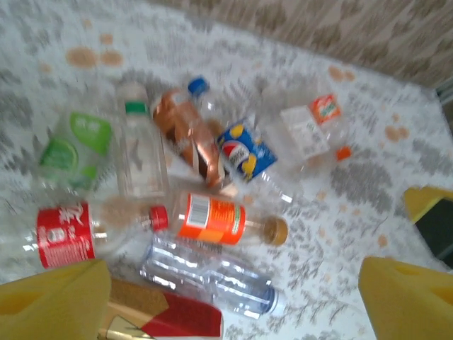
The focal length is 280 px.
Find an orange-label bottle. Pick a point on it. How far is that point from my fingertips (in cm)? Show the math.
Where the fingertips would meet: pixel (234, 271), depth ~ 9.4 cm
Orange-label bottle: pixel (213, 219), depth ~ 32.1 cm
Ahead = object depth - fingertip depth = 32.1 - 9.4 = 22.7 cm
Right of the fingertips ~ -2.0 cm
Down from the fingertips ~ 2.3 cm
Straight-line distance = sqrt(ahead**2 + right**2 + down**2) = sqrt(22.7**2 + (-2.0)**2 + 2.3**2) = 22.9 cm
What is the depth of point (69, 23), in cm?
41.8
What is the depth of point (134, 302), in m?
0.262
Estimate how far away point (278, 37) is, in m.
0.608
